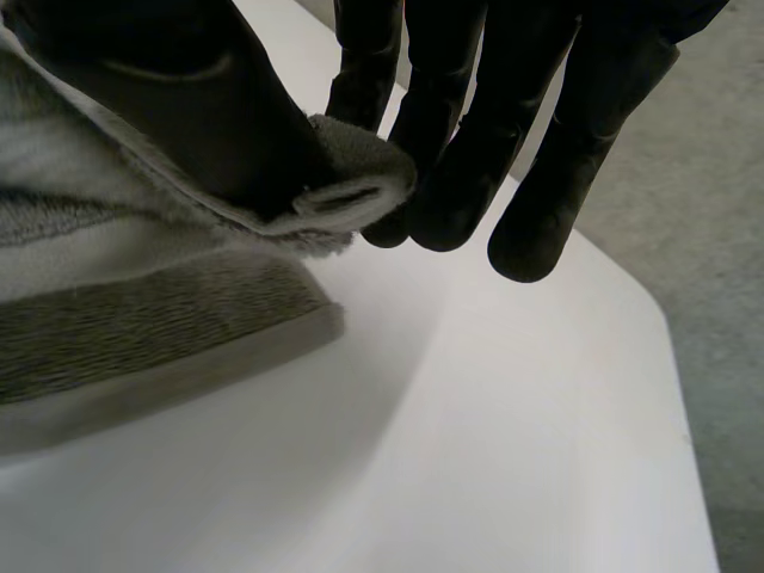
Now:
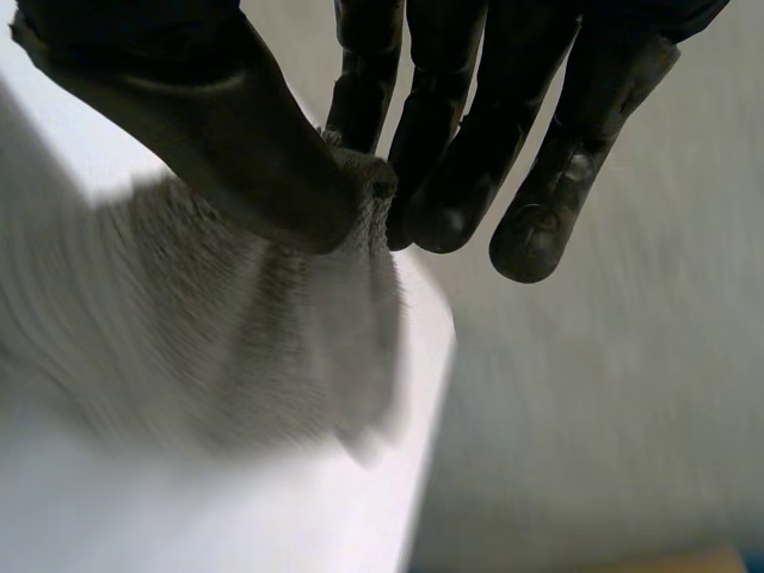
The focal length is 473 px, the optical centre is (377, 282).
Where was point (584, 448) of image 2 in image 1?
out of view
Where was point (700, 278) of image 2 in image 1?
out of view
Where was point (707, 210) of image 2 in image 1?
out of view
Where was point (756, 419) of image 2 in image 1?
out of view
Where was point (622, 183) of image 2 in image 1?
out of view
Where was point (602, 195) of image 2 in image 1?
out of view
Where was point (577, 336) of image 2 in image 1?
out of view
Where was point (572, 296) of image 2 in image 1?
out of view
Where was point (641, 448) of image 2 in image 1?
out of view
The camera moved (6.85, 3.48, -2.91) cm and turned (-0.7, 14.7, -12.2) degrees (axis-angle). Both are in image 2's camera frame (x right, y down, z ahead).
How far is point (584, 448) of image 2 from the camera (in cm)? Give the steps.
In image 1: out of view, so can't triangulate
Depth ≈ 73.4 cm
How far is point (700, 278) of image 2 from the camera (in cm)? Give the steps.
In image 1: out of view, so can't triangulate
Depth ≈ 58.1 cm
